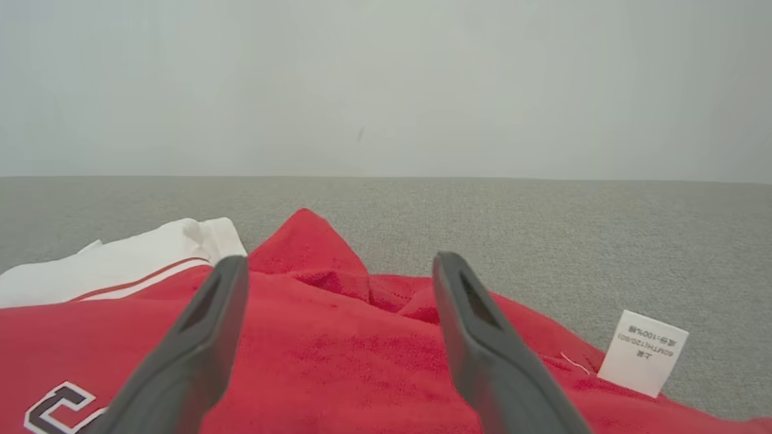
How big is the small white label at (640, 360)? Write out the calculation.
Physical size ≈ 3.1 cm
Edges: (629, 388), (656, 320)
Apparent size = √((656 - 629)² + (388 - 320)²) = 73 px
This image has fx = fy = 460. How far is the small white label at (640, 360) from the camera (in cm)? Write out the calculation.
Distance from the camera = focal length × physical size / apparent size = 460 × 3.1 / 73 = 19.5 cm
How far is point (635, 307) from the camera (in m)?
0.27
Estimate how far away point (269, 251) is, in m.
0.26
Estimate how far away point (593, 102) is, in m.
0.56
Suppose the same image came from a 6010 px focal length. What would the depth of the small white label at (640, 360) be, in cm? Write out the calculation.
Distance from the camera = focal length × physical size / apparent size = 6010 × 3.1 / 73 = 255.2 cm
